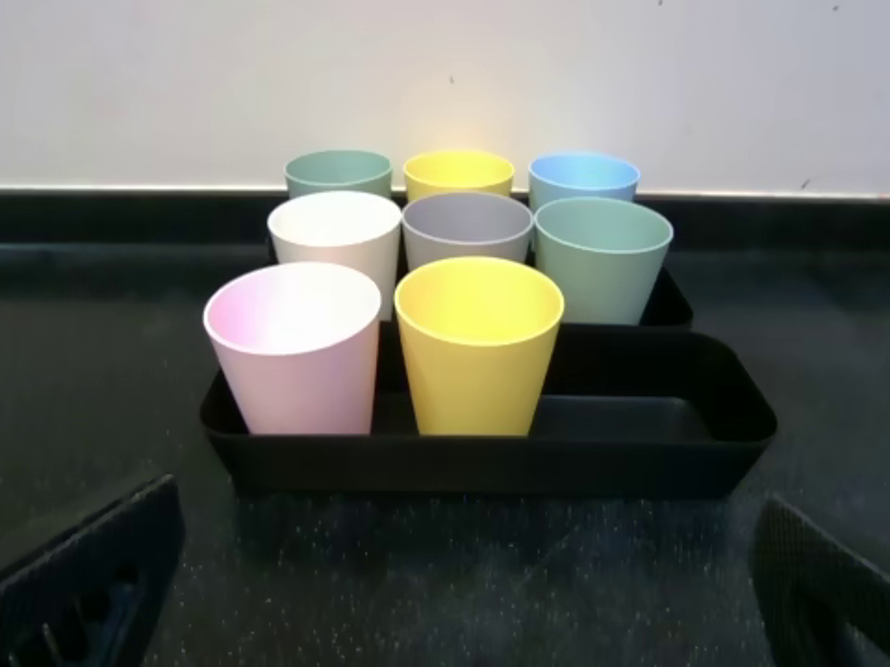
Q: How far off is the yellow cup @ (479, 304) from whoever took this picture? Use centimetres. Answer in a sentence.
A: From where the picture was taken, the yellow cup @ (479, 304) is about 30.4 cm away.
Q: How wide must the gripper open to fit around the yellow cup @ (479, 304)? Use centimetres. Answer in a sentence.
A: A gripper closing on the yellow cup @ (479, 304) needs an opening of about 6.3 cm.
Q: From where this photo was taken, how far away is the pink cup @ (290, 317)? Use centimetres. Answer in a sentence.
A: Relative to the camera, the pink cup @ (290, 317) sits at a depth of 29.4 cm.
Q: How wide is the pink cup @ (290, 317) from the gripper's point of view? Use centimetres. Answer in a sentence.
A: The pink cup @ (290, 317) has a width of 6.8 cm.
